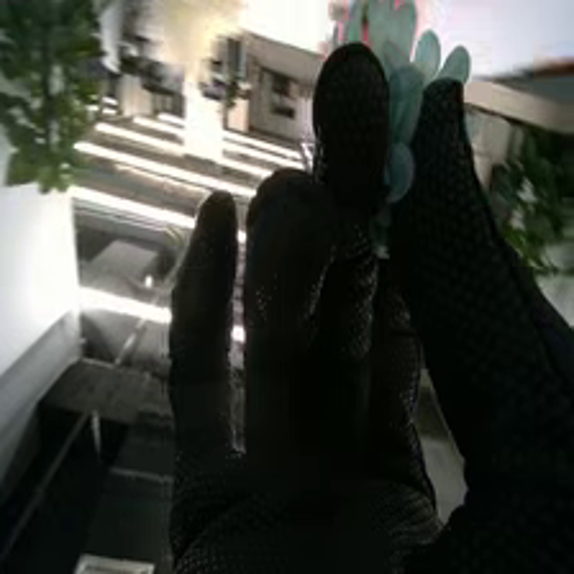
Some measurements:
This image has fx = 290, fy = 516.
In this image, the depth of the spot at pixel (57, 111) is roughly 2638 mm.
